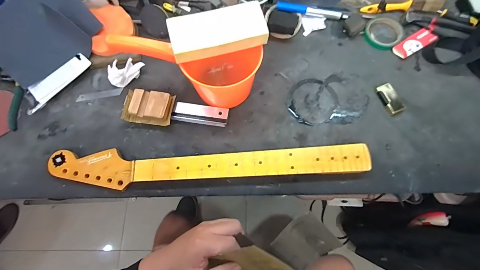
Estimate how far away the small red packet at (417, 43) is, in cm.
58.2
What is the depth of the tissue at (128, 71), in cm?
55.3
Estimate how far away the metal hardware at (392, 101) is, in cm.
54.0
